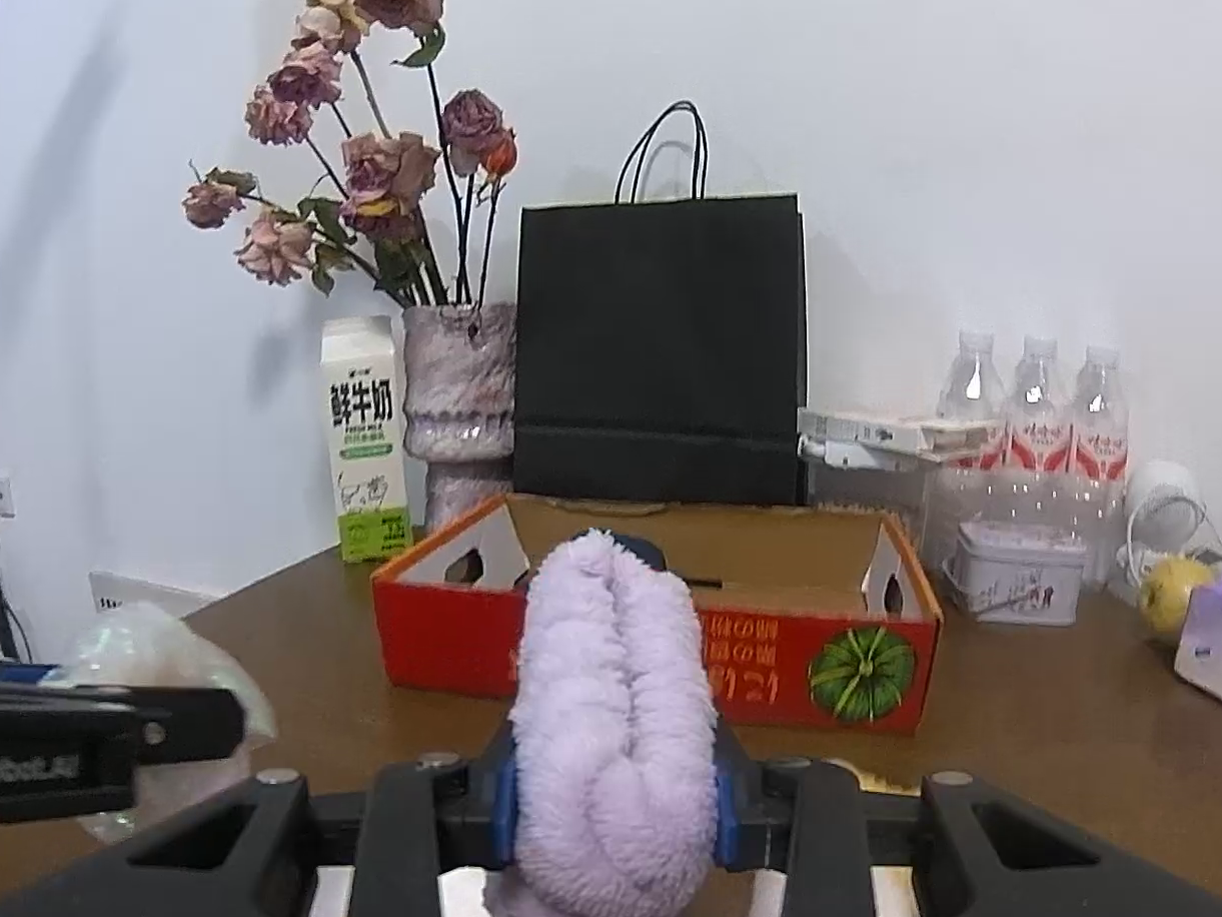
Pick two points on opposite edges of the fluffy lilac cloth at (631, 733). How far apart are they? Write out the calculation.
True span ≈ 3.2 cm
Opposite edges: (511, 725), (715, 740)
Span in the image = √((715 - 511)² + (740 - 725)²) = 205 px
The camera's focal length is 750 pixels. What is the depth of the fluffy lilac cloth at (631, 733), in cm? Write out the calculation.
Distance from the camera = focal length · true span / span in the image = 750 · 3.2 / 205 = 11.7 cm
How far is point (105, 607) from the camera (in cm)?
114.8
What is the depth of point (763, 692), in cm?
39.8
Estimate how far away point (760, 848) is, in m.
0.092
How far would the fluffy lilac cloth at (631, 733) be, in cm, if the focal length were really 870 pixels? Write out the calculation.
Distance from the camera = focal length · true span / span in the image = 870 · 3.2 / 205 = 13.6 cm
